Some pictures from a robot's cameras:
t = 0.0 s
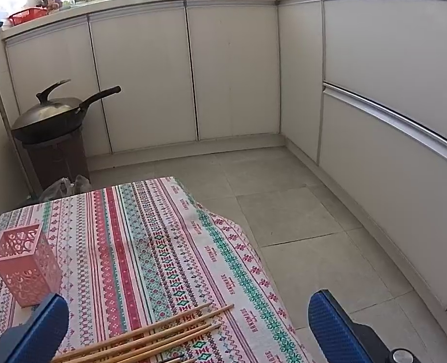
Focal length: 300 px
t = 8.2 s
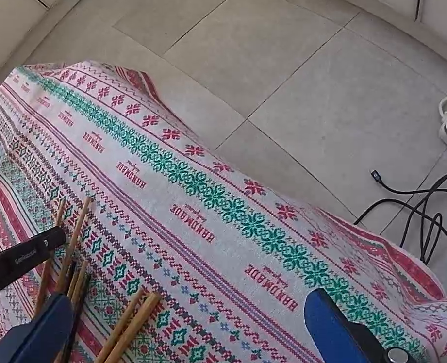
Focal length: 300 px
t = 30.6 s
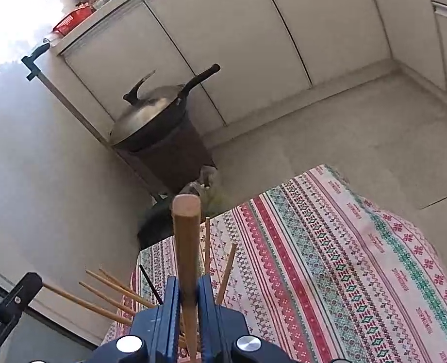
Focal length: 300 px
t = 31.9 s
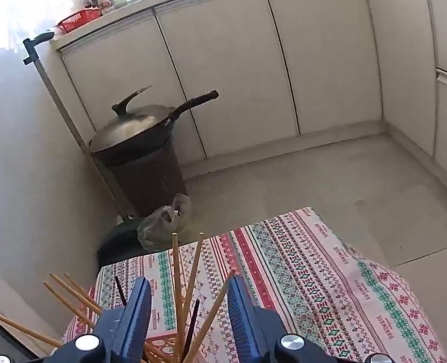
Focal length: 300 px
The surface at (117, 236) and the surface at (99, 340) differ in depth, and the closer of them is the surface at (99, 340).
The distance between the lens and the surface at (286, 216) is 22.0 in.
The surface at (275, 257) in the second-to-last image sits 18.3 in from the camera.
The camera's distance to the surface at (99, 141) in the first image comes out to 49.8 in.
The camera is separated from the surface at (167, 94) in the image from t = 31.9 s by 42.8 in.
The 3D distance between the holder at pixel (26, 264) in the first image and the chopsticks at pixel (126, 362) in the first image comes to 7.2 in.
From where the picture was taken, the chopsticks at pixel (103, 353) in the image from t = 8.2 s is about 7.7 in away.
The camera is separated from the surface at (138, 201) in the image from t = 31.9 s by 40.4 in.
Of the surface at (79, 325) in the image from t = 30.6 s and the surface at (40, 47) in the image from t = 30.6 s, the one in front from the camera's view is the surface at (79, 325) in the image from t = 30.6 s.
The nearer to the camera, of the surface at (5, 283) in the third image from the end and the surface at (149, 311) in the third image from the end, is the surface at (5, 283) in the third image from the end.
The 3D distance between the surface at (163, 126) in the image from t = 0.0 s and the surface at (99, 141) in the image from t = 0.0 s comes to 11.9 in.
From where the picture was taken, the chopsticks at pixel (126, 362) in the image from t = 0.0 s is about 11.1 in away.
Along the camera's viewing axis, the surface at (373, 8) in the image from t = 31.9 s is 35.3 in out.
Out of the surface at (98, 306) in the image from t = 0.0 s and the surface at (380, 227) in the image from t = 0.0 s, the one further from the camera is the surface at (380, 227) in the image from t = 0.0 s.
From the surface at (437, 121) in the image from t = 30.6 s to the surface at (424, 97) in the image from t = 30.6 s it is 6.6 in.
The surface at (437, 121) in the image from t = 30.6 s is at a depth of 32.6 in.
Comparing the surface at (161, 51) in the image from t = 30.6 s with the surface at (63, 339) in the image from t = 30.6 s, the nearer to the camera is the surface at (63, 339) in the image from t = 30.6 s.
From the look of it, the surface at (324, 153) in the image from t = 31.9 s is 48.3 in from the camera.
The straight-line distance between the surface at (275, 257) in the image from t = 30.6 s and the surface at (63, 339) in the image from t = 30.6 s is 17.3 in.
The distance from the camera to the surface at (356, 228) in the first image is 36.0 in.
